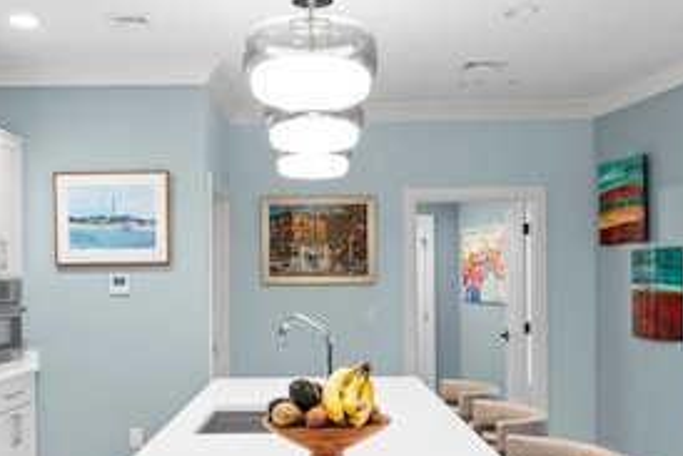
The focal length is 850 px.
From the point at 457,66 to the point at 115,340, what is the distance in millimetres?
2648

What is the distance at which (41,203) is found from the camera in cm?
502

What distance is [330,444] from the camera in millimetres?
1730

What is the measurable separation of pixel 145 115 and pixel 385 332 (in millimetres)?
2320

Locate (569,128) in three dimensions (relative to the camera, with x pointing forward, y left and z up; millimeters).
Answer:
(6397, -1665, 712)

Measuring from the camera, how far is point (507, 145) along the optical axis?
6.36 metres

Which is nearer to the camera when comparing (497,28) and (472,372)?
(497,28)

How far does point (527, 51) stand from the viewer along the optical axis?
198 inches

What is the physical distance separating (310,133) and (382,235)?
3.64 metres

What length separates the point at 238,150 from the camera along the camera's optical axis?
20.6 ft

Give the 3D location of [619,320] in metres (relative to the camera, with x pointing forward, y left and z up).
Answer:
(5.97, -1.93, -0.66)

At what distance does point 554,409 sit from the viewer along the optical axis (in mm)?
6233

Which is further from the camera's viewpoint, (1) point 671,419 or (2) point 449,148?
(2) point 449,148

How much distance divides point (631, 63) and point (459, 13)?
5.13 feet

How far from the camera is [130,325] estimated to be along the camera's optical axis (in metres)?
4.98

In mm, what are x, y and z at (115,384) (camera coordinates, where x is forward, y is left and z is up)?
(4944, 1345, -939)

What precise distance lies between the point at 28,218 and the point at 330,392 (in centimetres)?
381

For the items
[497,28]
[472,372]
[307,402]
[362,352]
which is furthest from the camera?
[472,372]

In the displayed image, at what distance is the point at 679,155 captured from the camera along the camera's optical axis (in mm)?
5398

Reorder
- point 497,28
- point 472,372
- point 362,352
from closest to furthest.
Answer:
point 497,28 < point 362,352 < point 472,372

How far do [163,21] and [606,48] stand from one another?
2.50 m

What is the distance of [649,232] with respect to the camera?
5.68 meters

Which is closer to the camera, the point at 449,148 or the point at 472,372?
the point at 449,148
